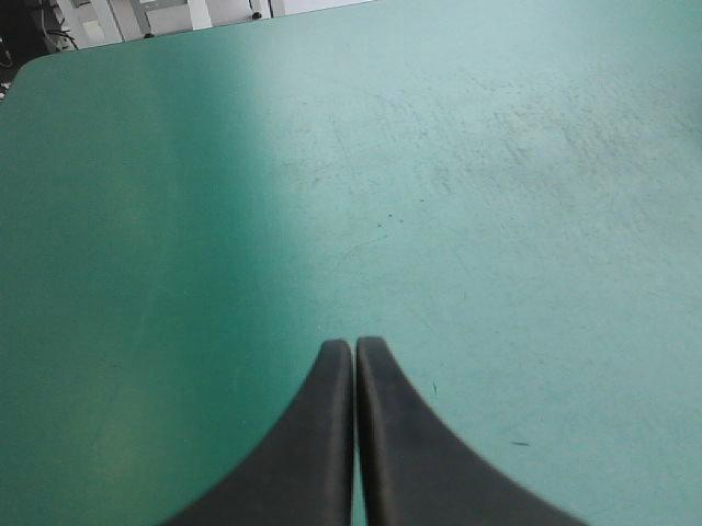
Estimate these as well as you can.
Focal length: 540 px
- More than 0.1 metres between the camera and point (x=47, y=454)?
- yes
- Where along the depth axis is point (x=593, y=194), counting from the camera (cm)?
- Maybe 37.4 centimetres.
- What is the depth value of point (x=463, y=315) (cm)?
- Depth: 30.7 centimetres.
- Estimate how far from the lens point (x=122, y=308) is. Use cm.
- The camera is 32.7 centimetres from point (x=122, y=308).
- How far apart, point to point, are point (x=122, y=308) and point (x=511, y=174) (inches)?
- About 11.0 inches, straight-line.
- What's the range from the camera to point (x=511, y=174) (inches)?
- About 15.7 inches from the camera.
